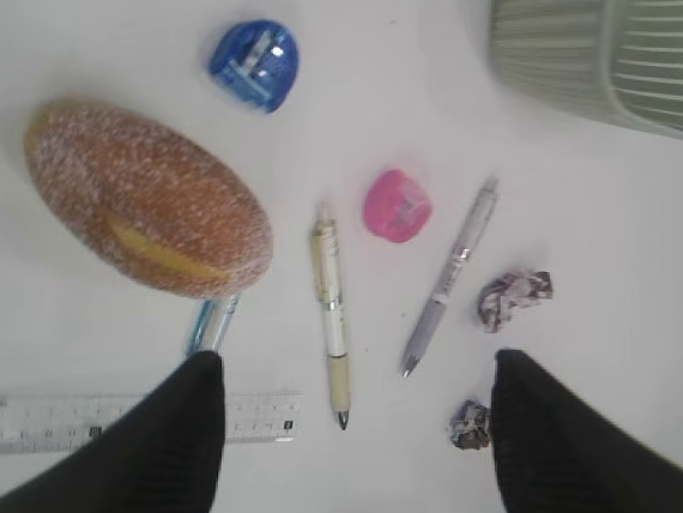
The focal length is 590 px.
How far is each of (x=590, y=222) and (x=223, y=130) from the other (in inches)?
12.25

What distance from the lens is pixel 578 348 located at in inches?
19.71

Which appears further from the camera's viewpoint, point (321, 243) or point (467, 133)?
point (467, 133)

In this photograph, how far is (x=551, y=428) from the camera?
9.0 cm

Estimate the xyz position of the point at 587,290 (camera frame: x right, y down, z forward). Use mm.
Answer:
(203, 28, 487)

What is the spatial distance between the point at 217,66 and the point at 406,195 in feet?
0.423

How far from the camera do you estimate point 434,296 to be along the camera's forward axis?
389mm

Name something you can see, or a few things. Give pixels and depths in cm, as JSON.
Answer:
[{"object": "bread", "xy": [149, 199], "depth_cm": 22.2}]

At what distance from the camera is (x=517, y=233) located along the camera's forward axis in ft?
1.390

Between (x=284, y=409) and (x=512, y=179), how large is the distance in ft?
0.712

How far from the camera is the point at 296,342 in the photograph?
0.347 metres

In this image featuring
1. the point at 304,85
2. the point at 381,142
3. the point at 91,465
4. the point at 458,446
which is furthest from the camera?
the point at 458,446

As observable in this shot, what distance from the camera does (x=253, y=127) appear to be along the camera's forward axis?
30.0cm

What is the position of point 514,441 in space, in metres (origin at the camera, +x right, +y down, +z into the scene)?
(0.031, 0.033, 0.107)

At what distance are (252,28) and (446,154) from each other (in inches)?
6.01

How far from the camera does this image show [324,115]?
0.320 m

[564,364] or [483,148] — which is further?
[564,364]

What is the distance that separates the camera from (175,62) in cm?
27.3
